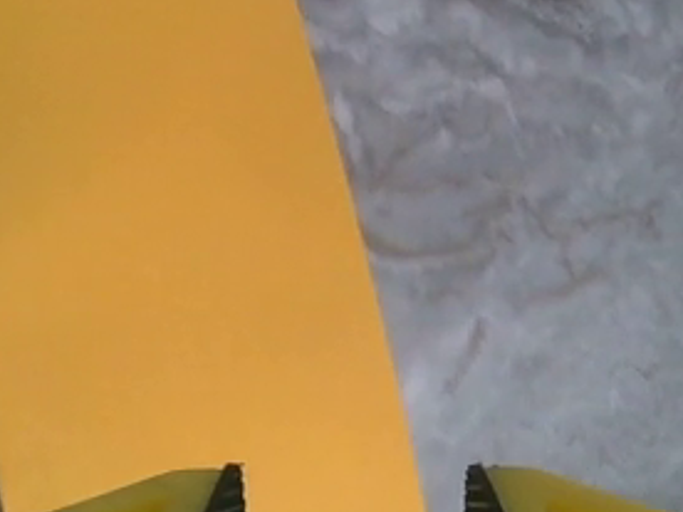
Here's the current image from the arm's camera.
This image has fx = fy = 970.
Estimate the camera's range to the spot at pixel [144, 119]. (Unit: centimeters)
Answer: around 19.3 cm
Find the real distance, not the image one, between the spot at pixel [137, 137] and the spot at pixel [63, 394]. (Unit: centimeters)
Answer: around 5.1 cm
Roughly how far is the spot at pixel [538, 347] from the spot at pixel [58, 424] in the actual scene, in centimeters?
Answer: around 14.5 cm
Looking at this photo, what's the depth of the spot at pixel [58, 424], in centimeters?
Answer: around 17.8 cm
